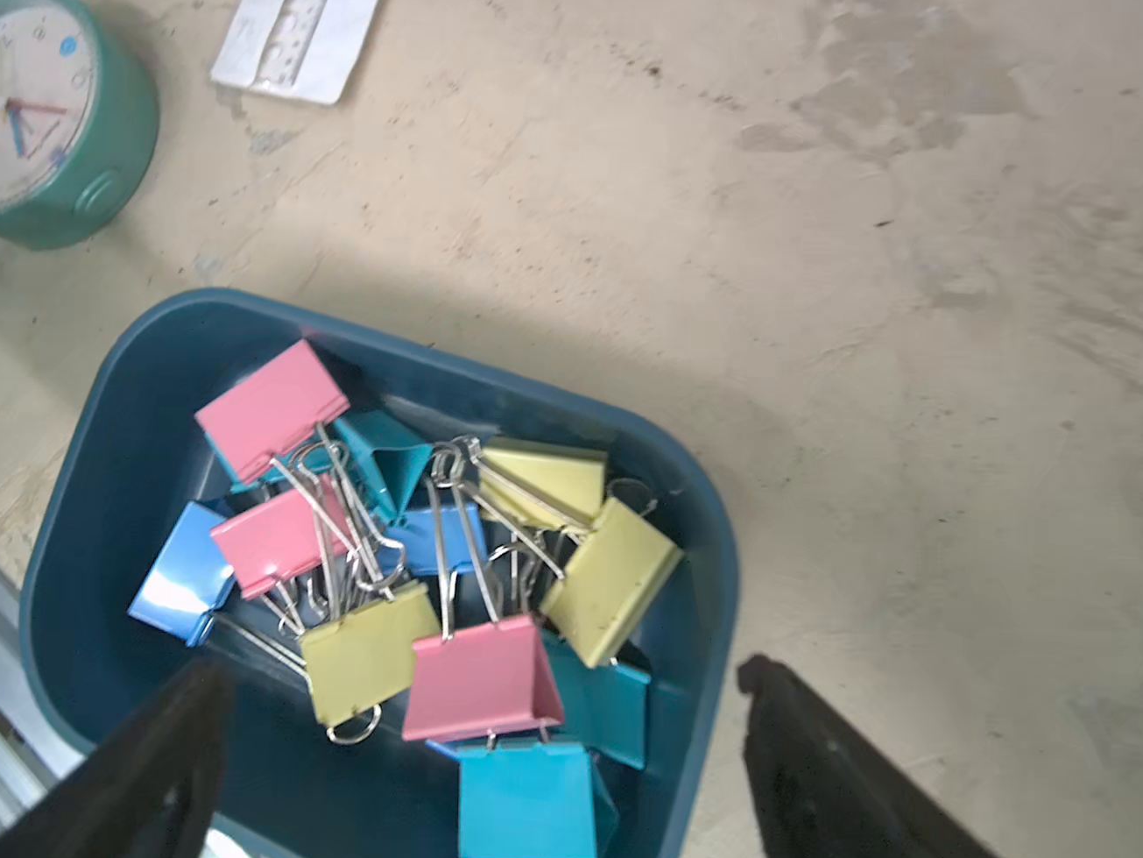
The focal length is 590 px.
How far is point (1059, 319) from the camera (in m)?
0.240
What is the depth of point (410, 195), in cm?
29.7
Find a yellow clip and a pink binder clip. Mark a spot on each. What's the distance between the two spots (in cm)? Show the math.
Yellow clip: pixel (626, 557), depth ≈ 22.3 cm
Pink binder clip: pixel (486, 689), depth ≈ 20.3 cm
Difference in the image plane ≈ 6.4 cm
Depth difference = 22.3 - 20.3 = 2.0 cm
Straight-line distance = √(difference in the image plane² + depth difference²) = √(6.4² + 2.0²) = 6.7 cm
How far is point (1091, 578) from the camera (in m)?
0.223
